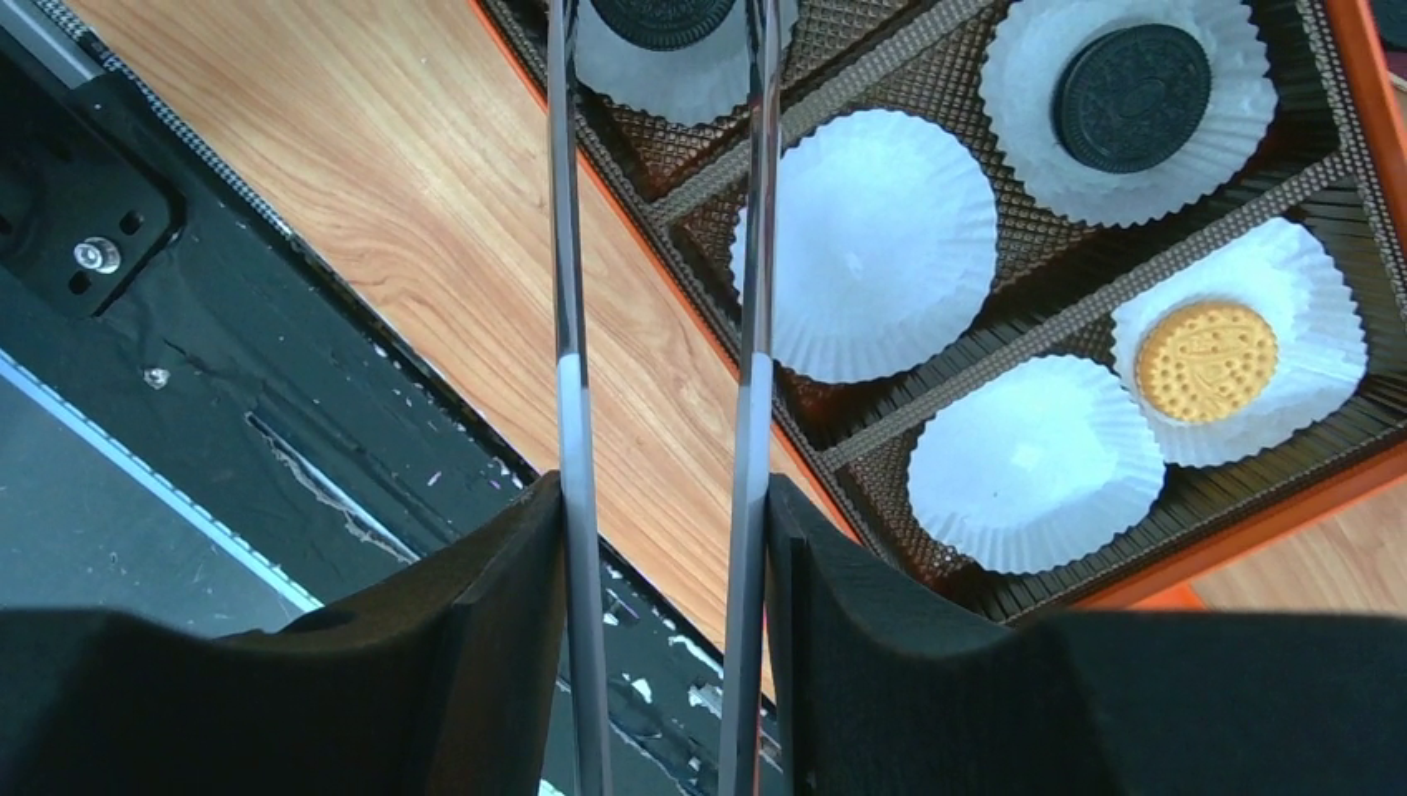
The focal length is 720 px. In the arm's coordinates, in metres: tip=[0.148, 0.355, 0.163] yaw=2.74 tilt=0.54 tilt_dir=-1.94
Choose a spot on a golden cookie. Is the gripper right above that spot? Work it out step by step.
Golden cookie: at (1208, 352)
Spot straight below the gripper: (688, 326)
Error right in the image ≈ 0.200 m
Error up in the image ≈ -0.004 m
Image right, in the arm's axes = (cos(yaw), sin(yaw)) = (cos(2.74), sin(2.74)) = (-0.920, 0.391)
Image up, in the arm's axes = (-sin(yaw), cos(yaw)) = (-0.391, -0.920)
Move = error right × image right + error up × image up = 0.200 × (-0.920, 0.391) + (-0.004) × (-0.391, -0.920) = (-0.182, 0.082) m
Target = tip + move = (0.148, 0.355) + (-0.182, 0.082) = (-0.034, 0.437) m
Length of the move = √((-0.182)² + 0.082²) = 0.200 m
Lined up (within 0.02 m)? 0.200 ≥ 0.02, so no
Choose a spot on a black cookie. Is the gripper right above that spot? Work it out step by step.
Black cookie: at (1135, 82)
Spot straight below the gripper: (688, 326)
Error right in the image ≈ 0.149 m
Error up in the image ≈ 0.090 m
Image right, in the arm's axes = (cos(yaw), sin(yaw)) = (cos(2.74), sin(2.74)) = (-0.920, 0.391)
Image up, in the arm's axes = (-sin(yaw), cos(yaw)) = (-0.391, -0.920)
Move = error right × image right + error up × image up = 0.149 × (-0.920, 0.391) + 0.090 × (-0.391, -0.920) = (-0.172, -0.025) m
Target = tip + move = (0.148, 0.355) + (-0.172, -0.025) = (-0.024, 0.330) m
Length of the move = √((-0.172)² + (-0.025)²) = 0.174 m
Lined up (within 0.02 m)? 0.174 ≥ 0.02, so no
